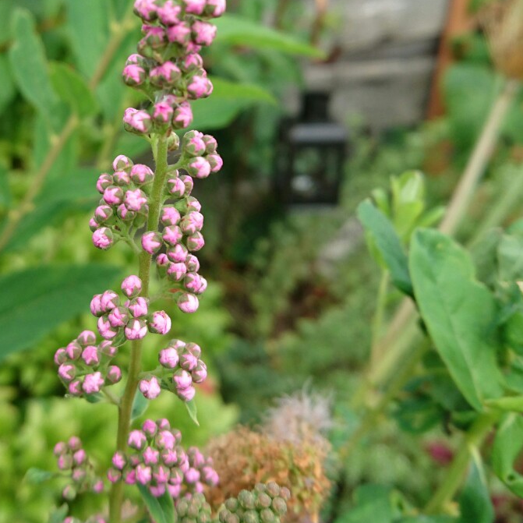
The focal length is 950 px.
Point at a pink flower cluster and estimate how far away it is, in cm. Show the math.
Pixel: (162, 462)
Endpoints: (117, 451), (217, 477)
Size in pixels = sqrt((217 - 117)**2 + (477 - 451)**2) = 103 px
Actual size ~ 3.2 cm
Depth = focal length * actual size / size in pixels = 950 * 3.2 / 103 = 29.5 cm
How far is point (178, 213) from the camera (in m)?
0.27
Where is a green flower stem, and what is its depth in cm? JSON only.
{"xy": [47, 160], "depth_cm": 48.9}
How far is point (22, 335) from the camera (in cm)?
43.9
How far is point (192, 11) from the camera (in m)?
0.25
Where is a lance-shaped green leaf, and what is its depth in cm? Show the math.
Pixel: (456, 314)
Endpoints: (425, 228), (487, 398)
Size in pixels = sqrt((487 - 425)**2 + (398 - 228)**2) = 181 px
Actual size ~ 6.4 cm
Depth = focal length * actual size / size in pixels = 950 * 6.4 / 181 = 33.6 cm
